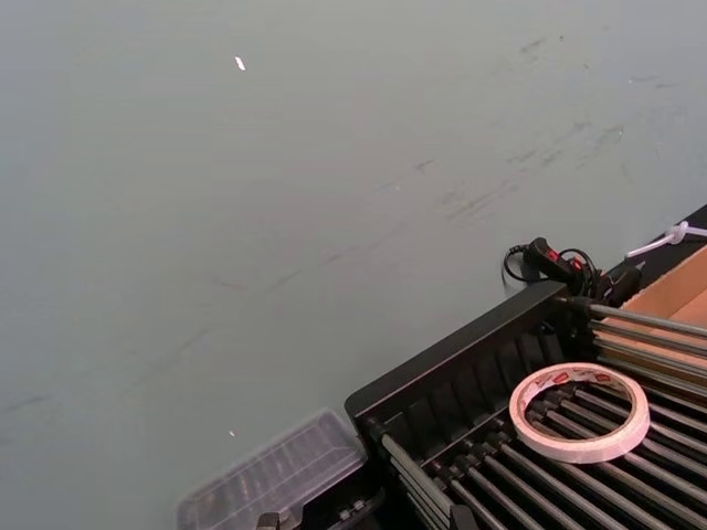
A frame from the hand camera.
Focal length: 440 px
(1) Quick one: depth of the spot at (558, 504)? Round it.
Solution: 30 centimetres
(2) Say which is more distant from the camera: the spot at (345, 446) or the spot at (605, 425).
Solution: The spot at (345, 446)
(3) how far away is the spot at (137, 483) from the camera in this shot
Round it.
Solution: 41 centimetres
(4) I want to know how far the spot at (74, 274) is from the spot at (605, 425). Round it.
Solution: 44 centimetres
(5) Let me check the distance from the spot at (137, 483) to the spot at (345, 446). Round it.
Solution: 20 centimetres
(6) Range to the spot at (38, 294)? Round it.
Solution: 35 centimetres
(7) Can you measure the spot at (38, 294) to the spot at (558, 504)? Round it.
Solution: 42 centimetres
